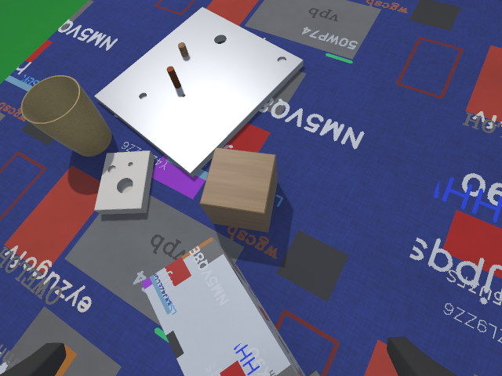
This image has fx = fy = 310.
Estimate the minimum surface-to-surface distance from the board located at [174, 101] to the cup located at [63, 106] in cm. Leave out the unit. 1.5
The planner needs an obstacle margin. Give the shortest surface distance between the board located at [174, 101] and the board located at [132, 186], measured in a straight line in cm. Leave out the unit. 0.8
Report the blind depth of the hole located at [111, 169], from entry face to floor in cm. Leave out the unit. 0.3
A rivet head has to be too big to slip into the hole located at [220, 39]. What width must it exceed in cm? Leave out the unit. 1.6
